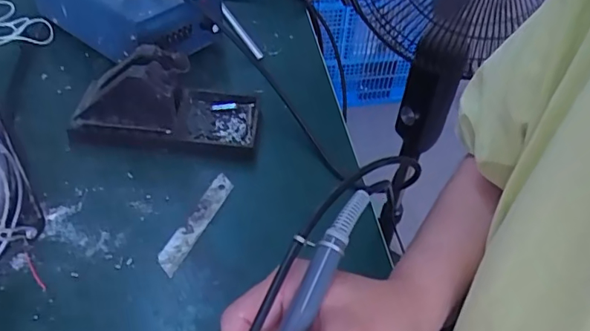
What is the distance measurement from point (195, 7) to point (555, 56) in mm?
336

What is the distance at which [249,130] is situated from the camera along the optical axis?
0.46 meters

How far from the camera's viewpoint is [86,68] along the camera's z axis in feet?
1.66

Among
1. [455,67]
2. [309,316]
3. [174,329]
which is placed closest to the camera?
[309,316]

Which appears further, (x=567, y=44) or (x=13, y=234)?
(x=13, y=234)

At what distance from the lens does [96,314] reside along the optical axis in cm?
33.5

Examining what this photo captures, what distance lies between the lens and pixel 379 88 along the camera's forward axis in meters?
1.69

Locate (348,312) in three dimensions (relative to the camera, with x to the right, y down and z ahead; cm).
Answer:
(2.6, 7.2, 24.9)

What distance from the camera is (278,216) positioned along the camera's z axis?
424 mm

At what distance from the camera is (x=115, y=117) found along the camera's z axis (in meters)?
0.43

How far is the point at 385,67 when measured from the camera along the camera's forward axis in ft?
5.44

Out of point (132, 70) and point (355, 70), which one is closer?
point (132, 70)

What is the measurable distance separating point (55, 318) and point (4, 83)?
0.853ft

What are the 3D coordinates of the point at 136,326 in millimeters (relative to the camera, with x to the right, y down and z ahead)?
(-102, 104, 330)

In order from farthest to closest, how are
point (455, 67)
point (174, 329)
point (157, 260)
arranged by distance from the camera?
point (455, 67), point (157, 260), point (174, 329)

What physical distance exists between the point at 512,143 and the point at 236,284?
0.676 feet

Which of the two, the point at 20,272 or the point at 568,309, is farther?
the point at 20,272

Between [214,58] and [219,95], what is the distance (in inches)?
3.34

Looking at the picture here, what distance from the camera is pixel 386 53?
1633mm

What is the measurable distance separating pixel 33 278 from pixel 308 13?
460mm

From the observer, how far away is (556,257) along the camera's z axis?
0.23 meters

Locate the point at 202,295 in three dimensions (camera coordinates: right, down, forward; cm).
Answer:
(-6.3, 8.9, 35.1)

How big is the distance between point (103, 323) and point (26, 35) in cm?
34.2
